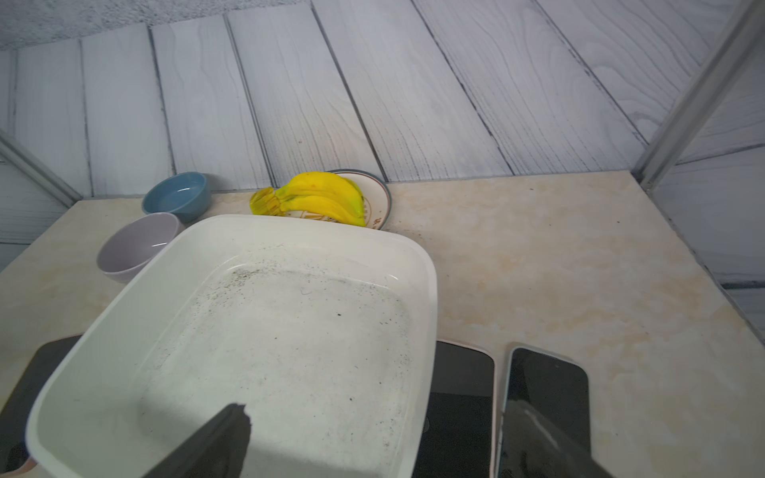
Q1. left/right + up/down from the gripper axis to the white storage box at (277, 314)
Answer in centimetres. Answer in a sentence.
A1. The in-plane displacement from the gripper axis to the white storage box at (277, 314) amounts to 13.2 centimetres left and 13.5 centimetres down.

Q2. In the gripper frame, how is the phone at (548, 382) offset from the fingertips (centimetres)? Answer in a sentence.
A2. Measured from the fingertips in the gripper's frame, the phone at (548, 382) lies 16.6 centimetres right, 13.7 centimetres down and 12.0 centimetres forward.

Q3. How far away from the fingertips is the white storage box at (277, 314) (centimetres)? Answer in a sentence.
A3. The straight-line distance between the gripper tips and the white storage box is 28.4 centimetres.

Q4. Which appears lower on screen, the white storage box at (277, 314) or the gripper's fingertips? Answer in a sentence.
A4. In the image, the gripper's fingertips appear lower than the white storage box at (277, 314).

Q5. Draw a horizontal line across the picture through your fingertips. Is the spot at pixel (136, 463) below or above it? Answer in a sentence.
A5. The spot at pixel (136, 463) appears below the fingertips in the picture.

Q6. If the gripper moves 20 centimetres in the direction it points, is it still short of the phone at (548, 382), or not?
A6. no

